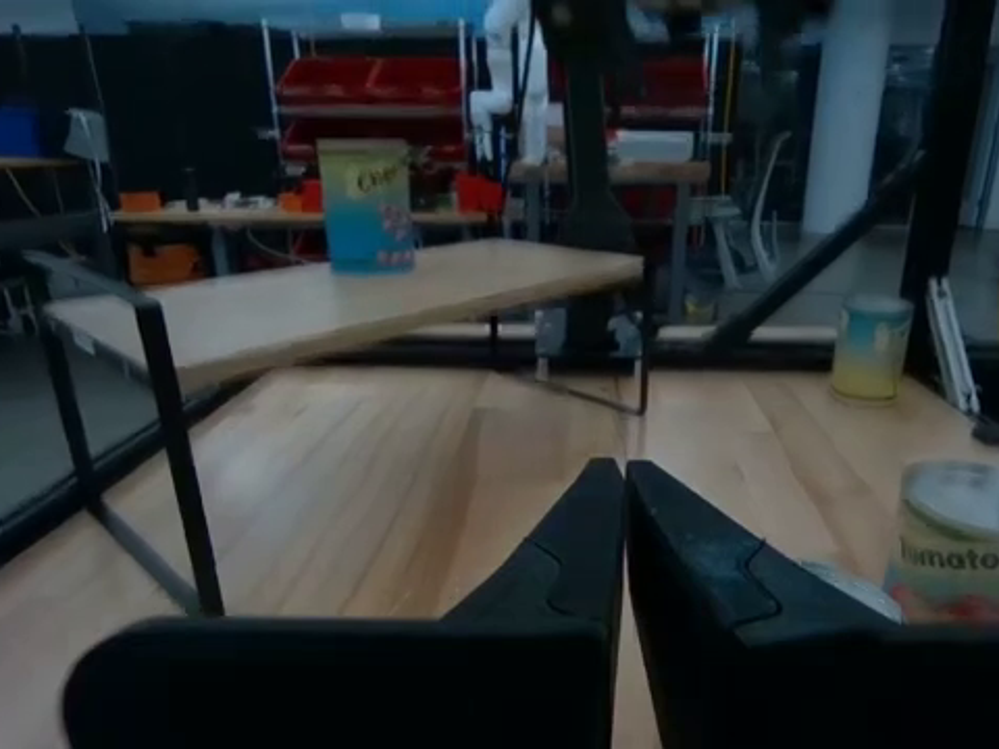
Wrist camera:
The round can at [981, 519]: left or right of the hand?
right
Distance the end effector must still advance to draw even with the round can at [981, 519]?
approx. 0.15 meters
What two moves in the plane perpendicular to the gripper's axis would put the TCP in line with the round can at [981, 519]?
right 0.16 meters and down 0.10 meters
